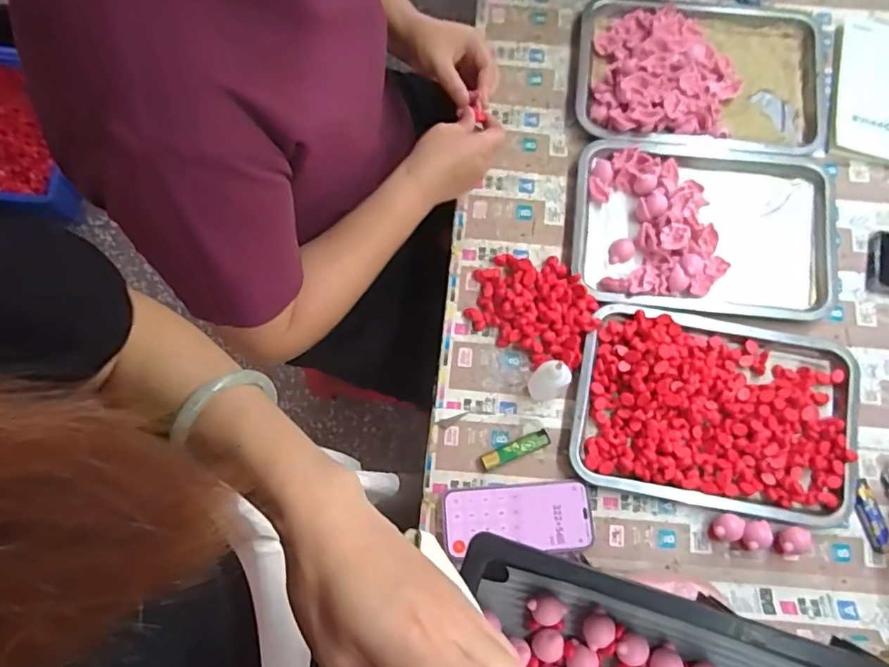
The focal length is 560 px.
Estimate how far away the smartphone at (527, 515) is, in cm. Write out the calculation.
Edge pixels: (442, 524), (590, 516)
Real size parallel to the image plane ≈ 16.2 cm
Size in the image = √((590 - 442)² + (524 - 516)²) = 148 px
Distance from the camera = focal length × real size / size in the image = 560 × 16.2 / 148 = 61.3 cm
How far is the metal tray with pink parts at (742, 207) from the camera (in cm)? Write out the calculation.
Edge pixels: (574, 217), (836, 246)
Real size parallel to the image plane ≈ 32.1 cm
Size in the image = √((836 - 574)² + (246 - 217)²) = 264 px
Distance from the camera = focal length × real size / size in the image = 560 × 32.1 / 264 = 68.1 cm
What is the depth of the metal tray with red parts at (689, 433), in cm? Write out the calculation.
Edge pixels: (576, 389), (857, 443)
Real size parallel to the image plane ≈ 32.2 cm
Size in the image = √((857 - 576)² + (443 - 389)²) = 286 px
Distance from the camera = focal length × real size / size in the image = 560 × 32.2 / 286 = 63.0 cm
